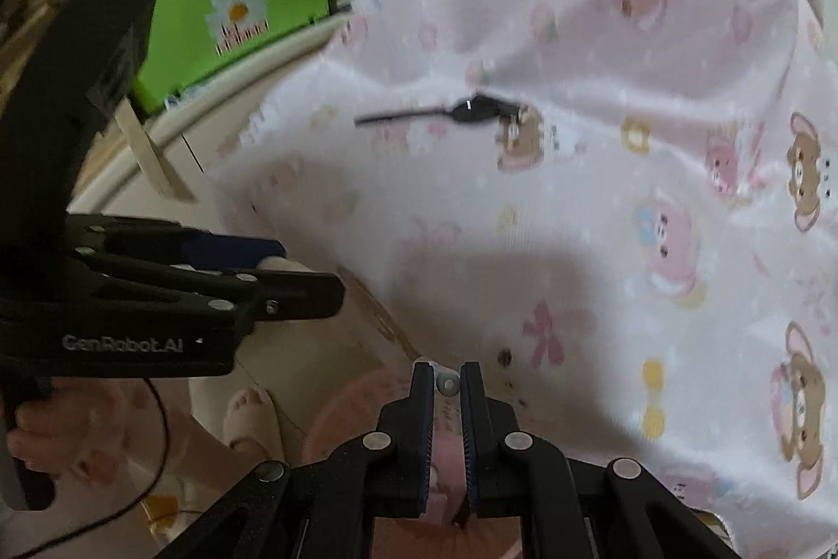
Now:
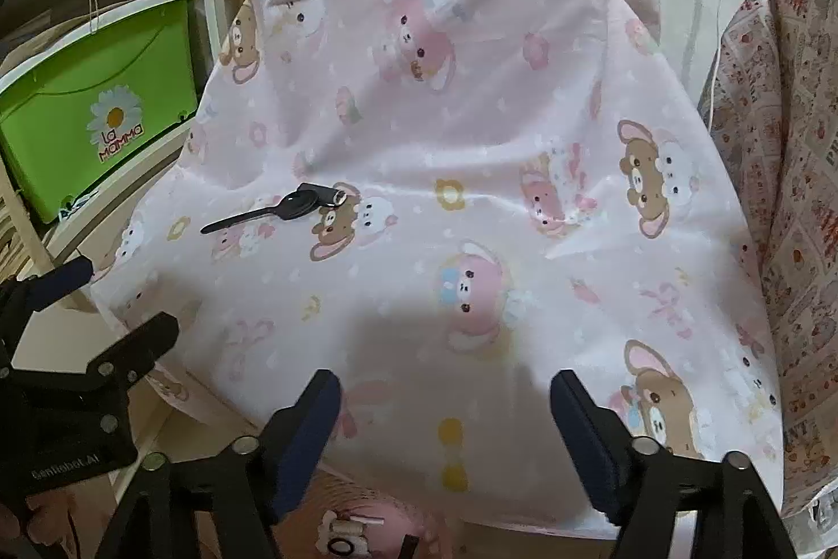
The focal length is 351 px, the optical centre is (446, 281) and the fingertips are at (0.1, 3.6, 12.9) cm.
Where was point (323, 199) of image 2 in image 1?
[504, 110]
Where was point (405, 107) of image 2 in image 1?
[606, 39]
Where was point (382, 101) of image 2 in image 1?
[584, 27]
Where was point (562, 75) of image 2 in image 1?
[759, 53]
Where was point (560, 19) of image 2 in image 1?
[764, 2]
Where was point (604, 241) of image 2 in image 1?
[769, 222]
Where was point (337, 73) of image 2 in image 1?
out of view
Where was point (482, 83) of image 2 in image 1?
[688, 38]
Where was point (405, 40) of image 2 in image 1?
out of view
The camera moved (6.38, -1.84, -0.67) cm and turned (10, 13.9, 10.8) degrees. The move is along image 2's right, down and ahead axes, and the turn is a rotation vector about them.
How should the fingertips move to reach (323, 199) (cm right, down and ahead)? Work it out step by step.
Same point in image 1: (504, 110)
Lens distortion: too large to triangulate
Depth by eye ≈ 27.4 cm
Right of the camera ≈ -10.2 cm
Down from the camera ≈ -6.9 cm
From the fingertips = (right, down, depth) − fingertips = (-10.2, -6.9, 27.4) − (0.1, 3.6, 12.9) = (-10.3, -10.5, 14.5) cm
Would closing now pinch that exact spot? no
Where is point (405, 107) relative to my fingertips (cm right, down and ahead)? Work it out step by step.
Same point in image 1: (606, 39)
Lens distortion: too large to triangulate
Depth by eye ≈ 24.0 cm
Right of the camera ≈ -3.1 cm
Down from the camera ≈ -13.2 cm
From the fingertips = (right, down, depth) − fingertips = (-3.1, -13.2, 24.0) − (0.1, 3.6, 12.9) = (-3.2, -16.8, 11.1) cm
Would closing now pinch that exact spot? no
